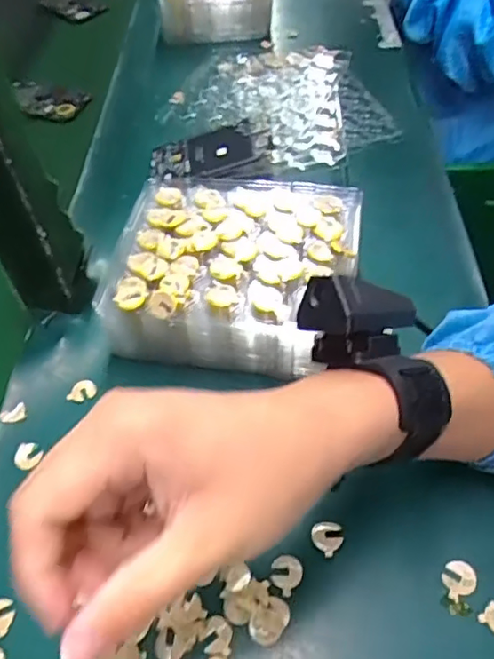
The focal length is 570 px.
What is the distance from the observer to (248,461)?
0.22 meters

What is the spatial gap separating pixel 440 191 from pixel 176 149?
0.26 meters

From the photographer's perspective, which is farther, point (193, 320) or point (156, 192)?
point (156, 192)

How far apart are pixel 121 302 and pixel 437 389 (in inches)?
8.27

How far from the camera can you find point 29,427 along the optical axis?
1.279ft

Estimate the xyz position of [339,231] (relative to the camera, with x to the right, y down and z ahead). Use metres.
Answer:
(0.066, -0.070, 0.413)

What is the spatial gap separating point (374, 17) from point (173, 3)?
26.4 centimetres

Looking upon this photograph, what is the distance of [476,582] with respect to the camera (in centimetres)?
31.6

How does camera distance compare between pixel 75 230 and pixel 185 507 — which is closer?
pixel 185 507

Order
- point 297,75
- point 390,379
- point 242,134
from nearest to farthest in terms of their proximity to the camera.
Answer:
1. point 390,379
2. point 242,134
3. point 297,75

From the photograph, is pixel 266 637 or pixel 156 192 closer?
pixel 266 637

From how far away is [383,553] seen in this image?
0.33 metres

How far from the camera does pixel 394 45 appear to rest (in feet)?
2.38

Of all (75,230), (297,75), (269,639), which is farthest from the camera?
(297,75)

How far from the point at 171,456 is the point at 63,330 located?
261 millimetres

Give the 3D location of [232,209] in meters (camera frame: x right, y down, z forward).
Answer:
(-0.011, -0.091, 0.431)

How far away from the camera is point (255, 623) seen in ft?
1.00

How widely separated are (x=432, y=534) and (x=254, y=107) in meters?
0.47

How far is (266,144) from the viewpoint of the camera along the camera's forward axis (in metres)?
0.56

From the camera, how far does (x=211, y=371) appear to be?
1.380 ft

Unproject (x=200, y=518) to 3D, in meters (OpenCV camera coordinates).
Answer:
(-0.018, 0.070, 0.210)

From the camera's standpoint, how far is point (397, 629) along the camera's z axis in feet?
1.00

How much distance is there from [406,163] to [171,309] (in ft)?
1.03
